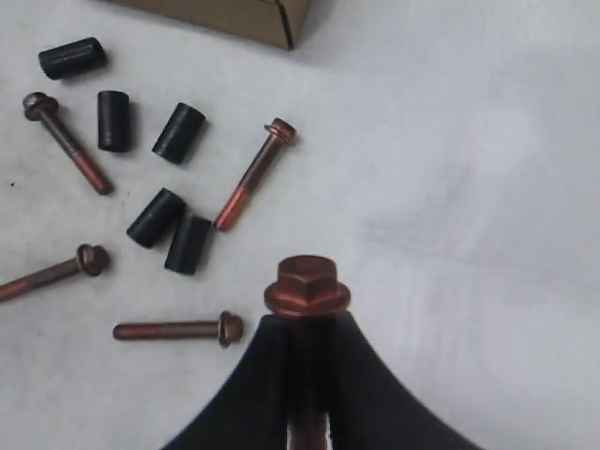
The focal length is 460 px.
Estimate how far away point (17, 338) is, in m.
0.260
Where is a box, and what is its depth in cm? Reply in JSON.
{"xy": [272, 22], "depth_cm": 24.4}
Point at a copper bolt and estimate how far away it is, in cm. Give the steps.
Position in the image: (282, 133)
Edge pixels: (230, 228), (284, 122)
Apparent size = √((284 - 230)² + (228 - 122)²) = 119 px
Actual size ≈ 6.6 cm
Distance from the camera = focal length × actual size / apparent size = 460 × 6.6 / 119 = 25.5 cm
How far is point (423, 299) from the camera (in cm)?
24.4
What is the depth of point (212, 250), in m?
0.255
